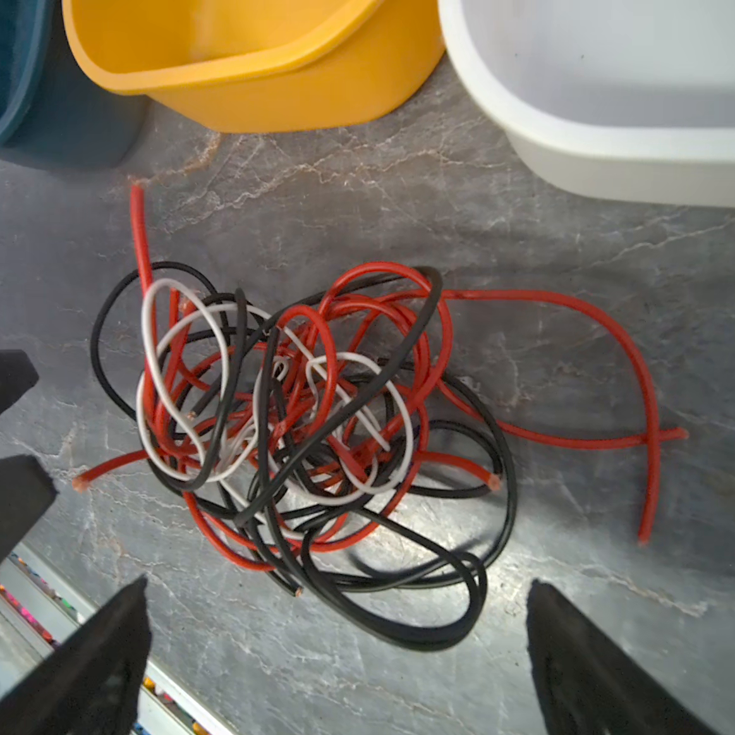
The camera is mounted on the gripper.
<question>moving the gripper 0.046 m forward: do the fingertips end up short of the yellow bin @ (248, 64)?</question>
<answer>yes</answer>
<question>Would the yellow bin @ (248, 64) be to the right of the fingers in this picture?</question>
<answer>no</answer>
